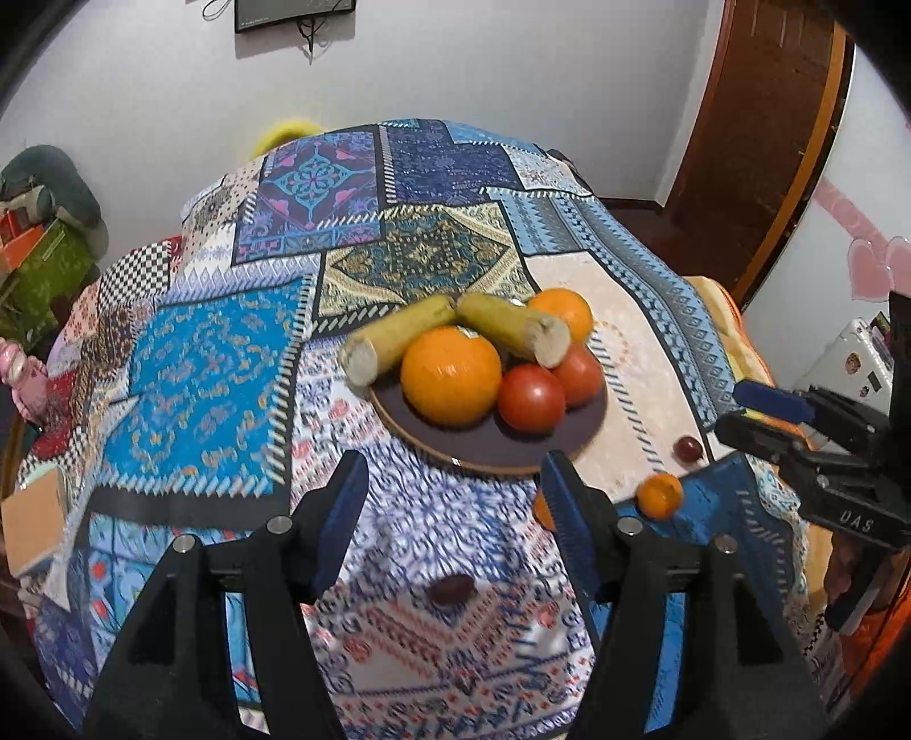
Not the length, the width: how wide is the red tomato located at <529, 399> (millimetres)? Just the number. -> 46
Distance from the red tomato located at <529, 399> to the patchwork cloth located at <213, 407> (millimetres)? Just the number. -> 241
